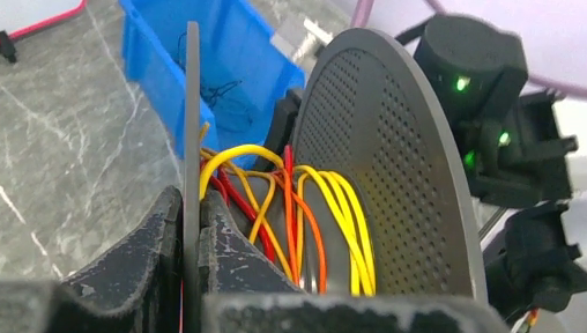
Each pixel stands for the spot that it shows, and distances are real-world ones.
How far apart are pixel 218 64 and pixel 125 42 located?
0.15 meters

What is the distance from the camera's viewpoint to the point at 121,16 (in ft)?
2.29

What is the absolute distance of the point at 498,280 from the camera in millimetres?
576

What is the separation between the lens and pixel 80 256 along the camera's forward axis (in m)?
0.49

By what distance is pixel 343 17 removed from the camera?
0.86m

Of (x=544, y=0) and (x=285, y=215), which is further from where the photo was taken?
(x=544, y=0)

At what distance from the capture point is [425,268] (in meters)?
0.14

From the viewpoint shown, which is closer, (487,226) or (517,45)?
(517,45)

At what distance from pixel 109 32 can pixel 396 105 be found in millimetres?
614

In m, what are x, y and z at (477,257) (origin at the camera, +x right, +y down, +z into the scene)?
(0.042, 0.021, 0.125)

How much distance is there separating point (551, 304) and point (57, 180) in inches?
20.66

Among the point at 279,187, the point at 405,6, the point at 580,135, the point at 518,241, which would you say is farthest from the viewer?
the point at 405,6

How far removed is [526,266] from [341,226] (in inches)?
16.20

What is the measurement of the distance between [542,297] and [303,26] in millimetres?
371

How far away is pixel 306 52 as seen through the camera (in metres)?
0.33

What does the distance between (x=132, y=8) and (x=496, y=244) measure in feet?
1.71

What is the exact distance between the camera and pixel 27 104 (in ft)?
1.85

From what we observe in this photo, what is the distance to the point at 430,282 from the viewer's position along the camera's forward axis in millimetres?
138

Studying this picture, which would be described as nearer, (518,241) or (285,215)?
(285,215)

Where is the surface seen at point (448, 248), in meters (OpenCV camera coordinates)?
(0.038, 0.020, 0.131)

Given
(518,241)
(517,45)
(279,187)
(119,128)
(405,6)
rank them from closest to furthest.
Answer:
1. (279,187)
2. (517,45)
3. (518,241)
4. (119,128)
5. (405,6)

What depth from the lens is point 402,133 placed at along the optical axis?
0.16 meters

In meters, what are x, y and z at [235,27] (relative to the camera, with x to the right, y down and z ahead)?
(-0.078, -0.184, 0.648)
